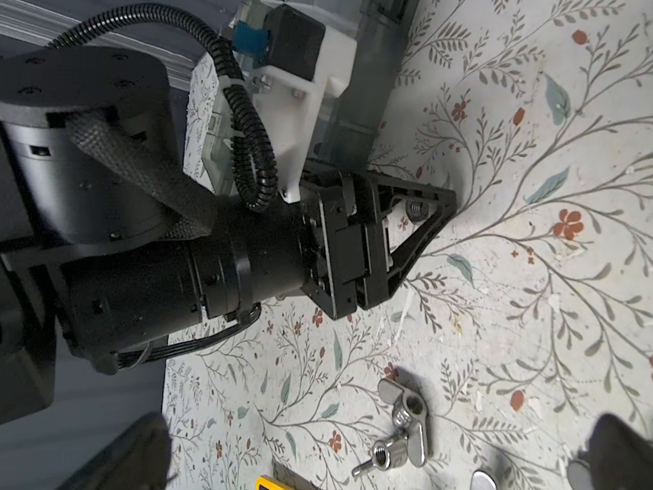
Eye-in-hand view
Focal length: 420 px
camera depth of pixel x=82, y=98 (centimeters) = 14.8
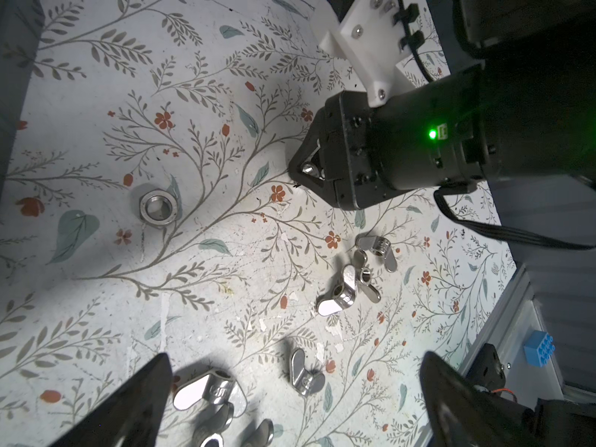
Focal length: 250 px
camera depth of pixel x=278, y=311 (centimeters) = 22.5
